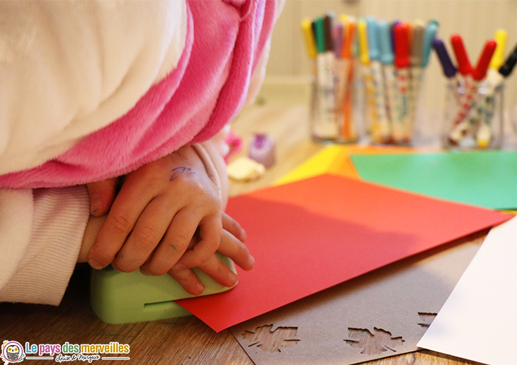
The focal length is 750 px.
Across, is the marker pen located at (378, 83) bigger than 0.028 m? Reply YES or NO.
NO
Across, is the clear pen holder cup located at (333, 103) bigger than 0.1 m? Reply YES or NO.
NO
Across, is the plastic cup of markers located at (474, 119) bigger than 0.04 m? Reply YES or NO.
YES
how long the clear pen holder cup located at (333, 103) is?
Somewhere around 0.093 m.
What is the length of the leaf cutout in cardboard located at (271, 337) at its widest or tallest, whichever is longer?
Maybe 0.038 m.
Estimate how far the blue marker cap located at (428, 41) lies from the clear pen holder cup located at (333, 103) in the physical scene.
Around 0.121 m.
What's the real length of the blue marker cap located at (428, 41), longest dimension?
0.049 m.
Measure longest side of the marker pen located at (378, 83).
0.138 m.
